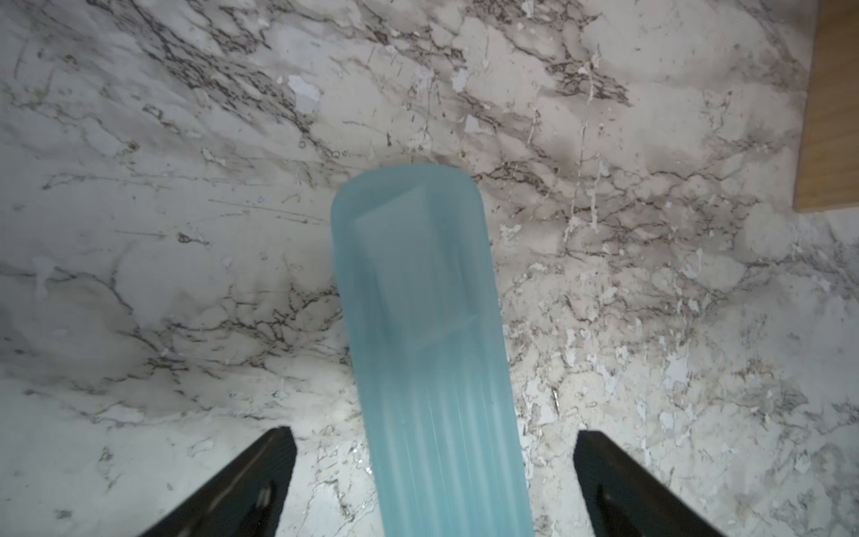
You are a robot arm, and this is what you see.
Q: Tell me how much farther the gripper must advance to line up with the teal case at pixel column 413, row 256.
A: 8.1 centimeters
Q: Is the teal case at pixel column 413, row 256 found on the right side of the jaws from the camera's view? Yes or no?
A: No
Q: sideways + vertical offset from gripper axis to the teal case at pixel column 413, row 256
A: Left 1.0 centimeters / up 2.5 centimeters
